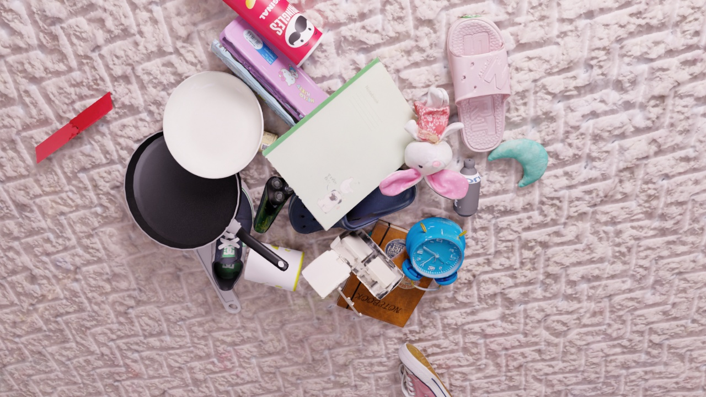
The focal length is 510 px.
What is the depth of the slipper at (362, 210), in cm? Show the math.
Edges: (288, 213), (412, 202)
Physical size across the line of sight ≈ 23.2 cm
Size in pixels = √((412 - 288)² + (213 - 202)²) = 124 px
Depth = focal length × physical size / size in pixels = 510 × 23.2 / 124 = 95.4 cm
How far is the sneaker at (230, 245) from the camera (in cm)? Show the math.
Edges: (244, 183), (221, 290)
Physical size across the line of sight ≈ 21.4 cm
Size in pixels = √((244 - 221)² + (290 - 183)²) = 109 px
Depth = focal length × physical size / size in pixels = 510 × 21.4 / 109 = 100.1 cm
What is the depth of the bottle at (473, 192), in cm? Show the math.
Edges: (473, 159), (462, 216)
Physical size across the line of sight ≈ 10.8 cm
Size in pixels = √((473 - 462)² + (216 - 159)²) = 58 px
Depth = focal length × physical size / size in pixels = 510 × 10.8 / 58 = 95.0 cm
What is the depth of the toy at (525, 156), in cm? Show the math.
Edges: (501, 142), (541, 177)
Physical size across the line of sight ≈ 9.5 cm
Size in pixels = √((541 - 501)² + (177 - 142)²) = 53 px
Depth = focal length × physical size / size in pixels = 510 × 9.5 / 53 = 91.4 cm
